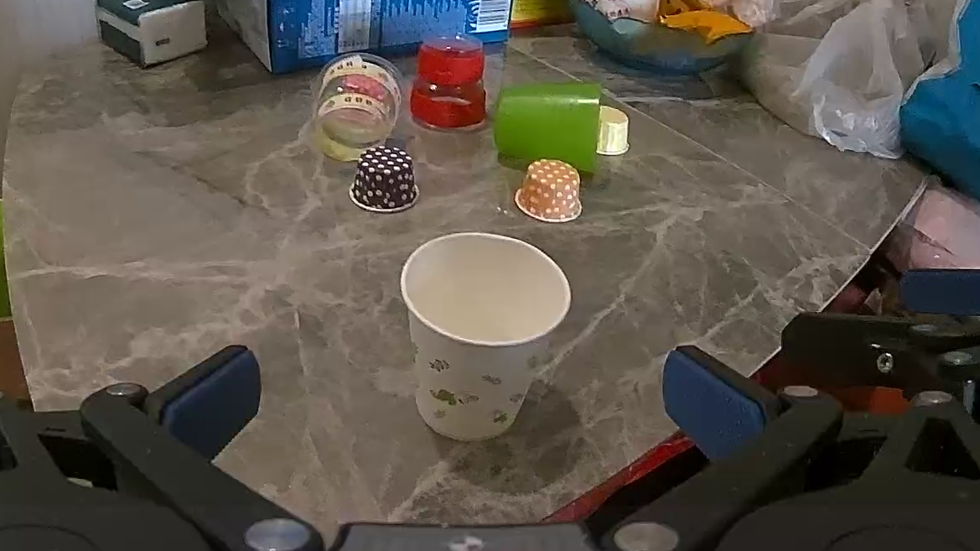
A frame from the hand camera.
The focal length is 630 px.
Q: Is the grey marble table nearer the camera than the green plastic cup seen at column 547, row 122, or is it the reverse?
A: the grey marble table
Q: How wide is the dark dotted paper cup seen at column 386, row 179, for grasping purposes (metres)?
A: 0.043 m
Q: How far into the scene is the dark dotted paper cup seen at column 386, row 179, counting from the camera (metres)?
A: 0.428 m
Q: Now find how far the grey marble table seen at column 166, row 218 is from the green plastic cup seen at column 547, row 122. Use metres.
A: 0.291 m
